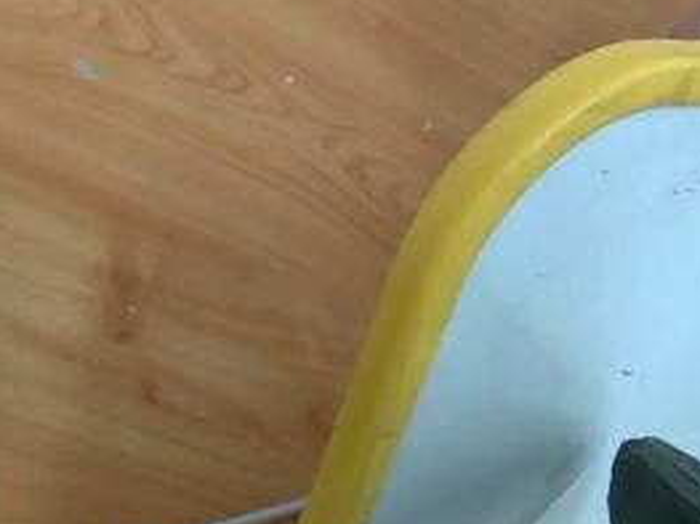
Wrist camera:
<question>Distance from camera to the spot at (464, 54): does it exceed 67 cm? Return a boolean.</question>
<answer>false</answer>
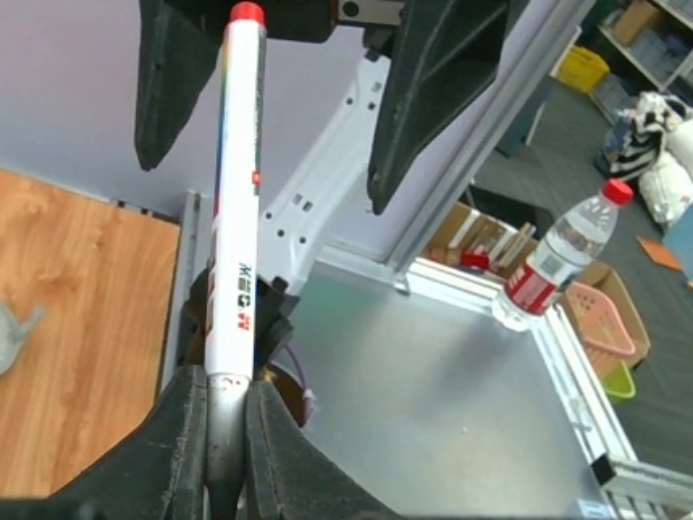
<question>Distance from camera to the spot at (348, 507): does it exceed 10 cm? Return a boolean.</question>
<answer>false</answer>
